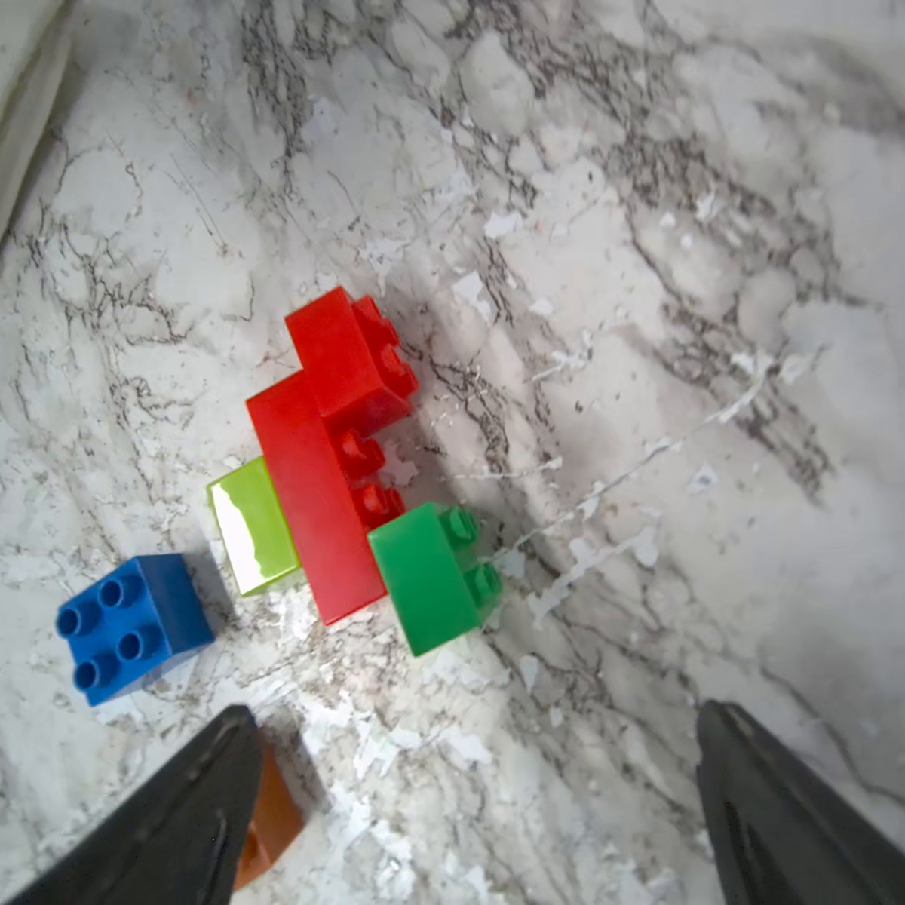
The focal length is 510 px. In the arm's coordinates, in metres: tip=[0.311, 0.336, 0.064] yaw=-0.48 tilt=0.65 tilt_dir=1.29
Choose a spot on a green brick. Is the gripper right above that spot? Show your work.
Green brick: at (440, 589)
Spot straight below the gripper: (498, 668)
Offset right in the picture ≈ -0.011 m
Offset up in the picture ≈ 0.024 m
Picture right, in the arm's axes = (cos(yaw), sin(yaw)) = (cos(-0.48), sin(-0.48)) = (0.887, -0.462)
Picture up, in the arm's axes = (-sin(yaw), cos(yaw)) = (0.462, 0.887)
Move = offset right × picture right + offset up × picture up = -0.011 × (0.887, -0.462) + 0.024 × (0.462, 0.887) = (0.001, 0.026) m
Target = tip + move = (0.311, 0.336) + (0.001, 0.026) = (0.312, 0.362) m
Distance to move = √(0.001² + 0.026²) = 0.026 m
Lined up (within 0.02 m)? 0.026 ≥ 0.02, so no
